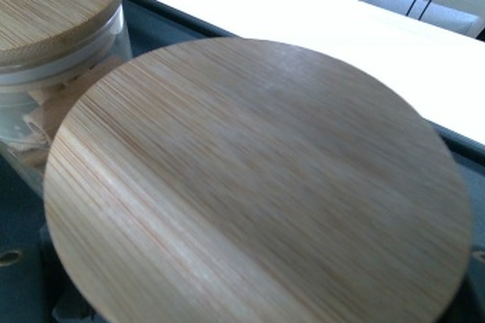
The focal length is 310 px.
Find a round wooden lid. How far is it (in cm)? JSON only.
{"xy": [256, 207], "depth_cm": 6.1}
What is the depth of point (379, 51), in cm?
24.2
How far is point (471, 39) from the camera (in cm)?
25.5
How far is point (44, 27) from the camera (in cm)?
8.2
